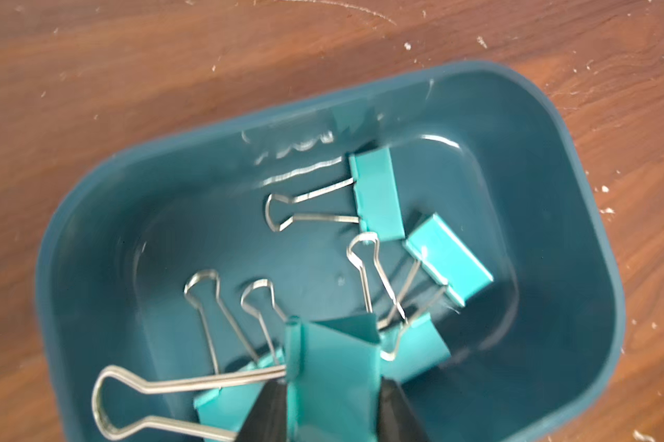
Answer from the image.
Prompt: To grasp the teal binder clip at pixel [452, 266], what opening width is needed? No need to be exact.
Response: It's about 1 in across.

Prompt: What's the span of the teal binder clip at pixel [452, 266] along its longest direction? No need to be exact.
Response: 2 in.

